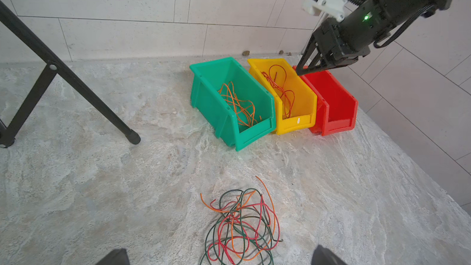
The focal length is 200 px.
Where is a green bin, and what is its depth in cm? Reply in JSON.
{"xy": [214, 73], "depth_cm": 44.2}
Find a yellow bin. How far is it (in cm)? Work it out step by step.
Pixel: (304, 110)
Edges: (271, 59), (302, 128)
Span in pixels = sqrt((302 - 271)**2 + (128 - 59)**2) = 76 px
Physical span ~ 18.4 cm
Distance = focal length * physical span / span in pixels = 200 * 18.4 / 76 = 48.4 cm
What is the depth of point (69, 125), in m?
0.338
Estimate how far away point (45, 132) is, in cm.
32.1
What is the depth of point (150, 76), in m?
0.459
